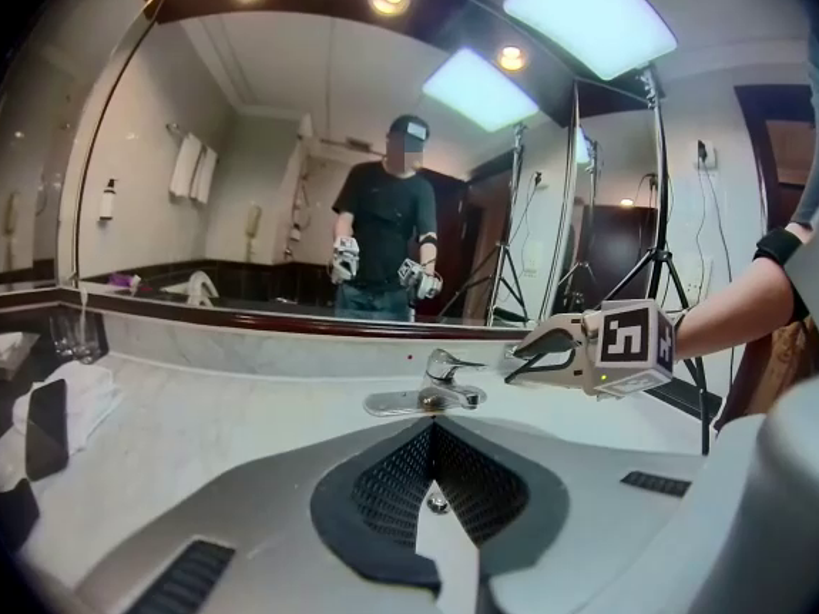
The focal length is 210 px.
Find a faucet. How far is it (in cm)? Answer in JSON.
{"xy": [442, 392], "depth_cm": 36.0}
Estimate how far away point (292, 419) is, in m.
0.287
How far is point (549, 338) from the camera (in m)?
0.280
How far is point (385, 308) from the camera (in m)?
1.092
